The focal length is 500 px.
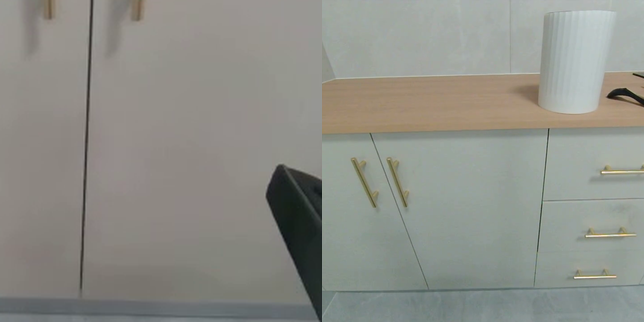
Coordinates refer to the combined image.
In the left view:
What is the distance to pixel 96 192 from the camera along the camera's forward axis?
2.052 ft

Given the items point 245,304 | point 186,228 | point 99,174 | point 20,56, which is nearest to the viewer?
point 20,56

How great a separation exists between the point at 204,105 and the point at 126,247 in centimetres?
23.6

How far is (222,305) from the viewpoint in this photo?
0.867 meters

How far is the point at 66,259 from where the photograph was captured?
691 mm

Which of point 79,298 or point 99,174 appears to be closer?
point 99,174

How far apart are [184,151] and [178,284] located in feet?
0.815

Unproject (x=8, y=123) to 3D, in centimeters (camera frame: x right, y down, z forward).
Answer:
(-17.4, -4.3, 54.7)

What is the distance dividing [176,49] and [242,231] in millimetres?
289

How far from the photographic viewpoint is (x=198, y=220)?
0.677 m

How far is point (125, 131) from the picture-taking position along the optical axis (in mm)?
578

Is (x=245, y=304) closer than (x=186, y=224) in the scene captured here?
No

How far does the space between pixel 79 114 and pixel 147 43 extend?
0.108 meters

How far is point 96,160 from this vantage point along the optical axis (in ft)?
1.952

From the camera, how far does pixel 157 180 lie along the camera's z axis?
62.7cm

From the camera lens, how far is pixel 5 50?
0.498m

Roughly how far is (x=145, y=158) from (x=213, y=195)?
0.109m

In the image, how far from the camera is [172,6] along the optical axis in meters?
0.501

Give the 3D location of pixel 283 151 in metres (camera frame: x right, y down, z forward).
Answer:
(0.140, -0.009, 0.626)

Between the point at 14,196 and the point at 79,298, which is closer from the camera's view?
the point at 14,196

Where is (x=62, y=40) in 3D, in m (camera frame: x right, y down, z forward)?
(-0.100, -0.123, 0.502)

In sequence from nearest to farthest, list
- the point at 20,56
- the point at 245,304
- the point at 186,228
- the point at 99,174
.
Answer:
the point at 20,56
the point at 99,174
the point at 186,228
the point at 245,304
